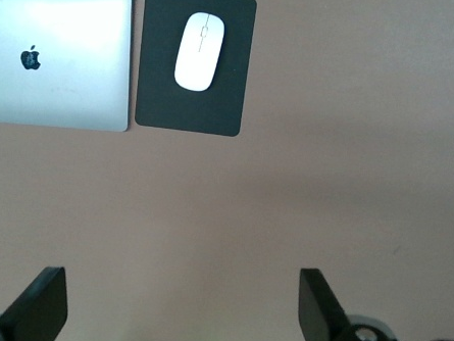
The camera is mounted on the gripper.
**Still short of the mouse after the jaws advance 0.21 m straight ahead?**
yes

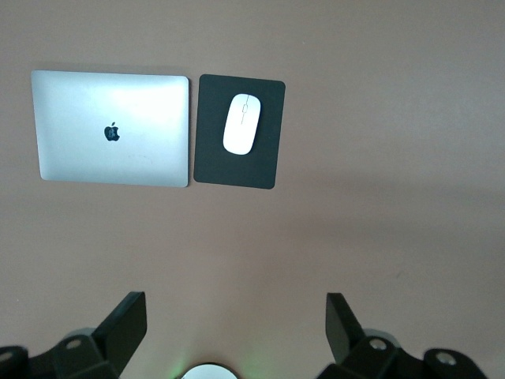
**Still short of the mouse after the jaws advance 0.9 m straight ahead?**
no

